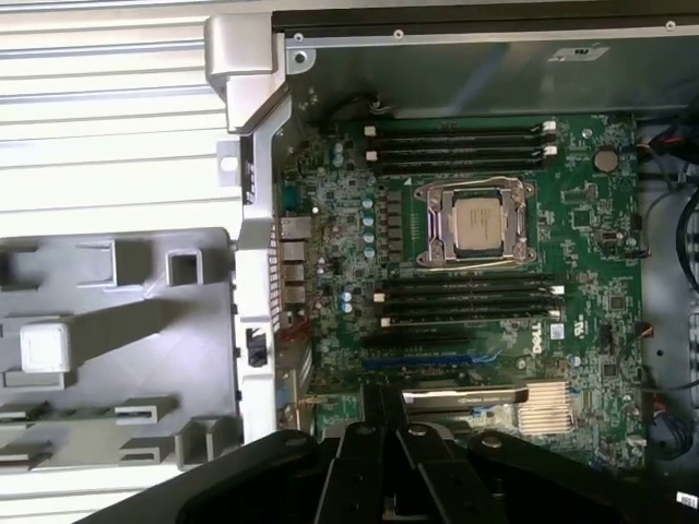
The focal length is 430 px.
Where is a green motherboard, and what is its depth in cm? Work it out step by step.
Position in the image: (542, 250)
Endpoints: (288, 296), (640, 291)
Apparent span = √((640 − 288)² + (296 − 291)²) = 352 px
True span ≈ 29.9 cm
Distance = focal length × true span ÷ apparent span = 430 × 29.9 ÷ 352 = 36.5 cm
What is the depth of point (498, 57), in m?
0.25
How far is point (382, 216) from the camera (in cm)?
36.5
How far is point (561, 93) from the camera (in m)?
0.32
